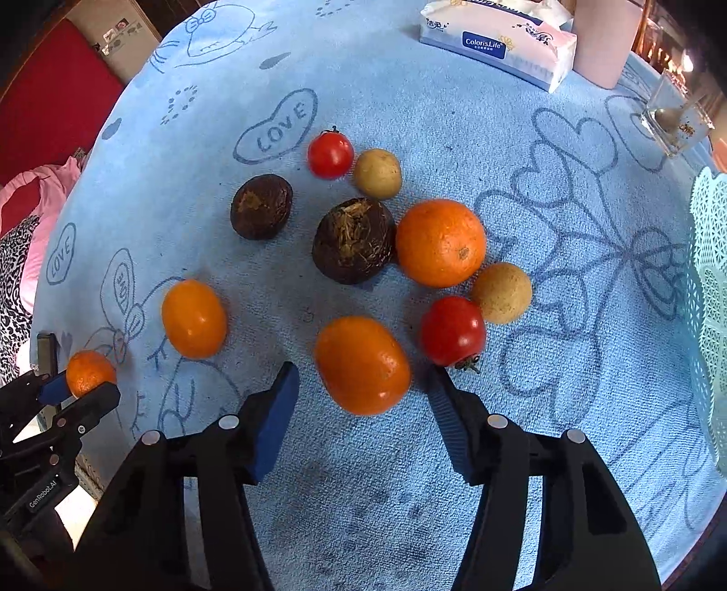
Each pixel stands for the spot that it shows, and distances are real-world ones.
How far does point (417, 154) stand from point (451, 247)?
0.076 metres

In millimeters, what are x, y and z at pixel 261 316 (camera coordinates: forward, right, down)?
(138, -51, 9)

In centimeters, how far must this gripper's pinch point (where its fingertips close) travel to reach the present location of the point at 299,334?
3.6

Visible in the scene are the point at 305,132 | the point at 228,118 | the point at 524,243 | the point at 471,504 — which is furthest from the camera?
the point at 228,118

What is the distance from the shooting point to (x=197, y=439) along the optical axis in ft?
0.218

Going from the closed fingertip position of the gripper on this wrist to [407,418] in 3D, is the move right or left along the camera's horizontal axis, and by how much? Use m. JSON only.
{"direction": "right", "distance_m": 0.020}

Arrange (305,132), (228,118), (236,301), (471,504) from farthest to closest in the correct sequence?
(228,118) → (305,132) → (236,301) → (471,504)

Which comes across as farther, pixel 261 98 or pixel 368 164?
pixel 261 98

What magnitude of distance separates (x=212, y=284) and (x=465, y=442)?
5.92 inches

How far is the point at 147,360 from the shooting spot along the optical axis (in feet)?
0.479

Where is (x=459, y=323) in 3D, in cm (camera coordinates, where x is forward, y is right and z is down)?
(10.2, 3.8, 1.0)

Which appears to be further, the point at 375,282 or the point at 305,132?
the point at 305,132

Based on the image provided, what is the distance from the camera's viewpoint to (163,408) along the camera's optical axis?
135mm

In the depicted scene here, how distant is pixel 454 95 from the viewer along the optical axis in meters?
0.146

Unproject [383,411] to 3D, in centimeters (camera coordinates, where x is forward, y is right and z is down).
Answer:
(10.1, 0.9, 4.3)

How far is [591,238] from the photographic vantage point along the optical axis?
11.1cm

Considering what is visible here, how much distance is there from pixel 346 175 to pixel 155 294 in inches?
5.97

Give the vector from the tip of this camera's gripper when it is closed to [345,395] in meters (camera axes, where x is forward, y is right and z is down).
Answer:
(-0.032, -0.006, -0.001)

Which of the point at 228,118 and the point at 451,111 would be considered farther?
the point at 228,118

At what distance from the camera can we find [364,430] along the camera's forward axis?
0.116 metres

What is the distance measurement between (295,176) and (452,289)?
11.2cm

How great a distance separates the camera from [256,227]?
13.2 centimetres

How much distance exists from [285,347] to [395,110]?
0.160m

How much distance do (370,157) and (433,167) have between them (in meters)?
0.039

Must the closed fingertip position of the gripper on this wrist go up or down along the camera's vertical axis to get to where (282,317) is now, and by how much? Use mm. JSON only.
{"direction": "up", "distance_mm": 27}

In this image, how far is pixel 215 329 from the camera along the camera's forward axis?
12.6 cm

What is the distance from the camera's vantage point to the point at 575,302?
0.352 ft
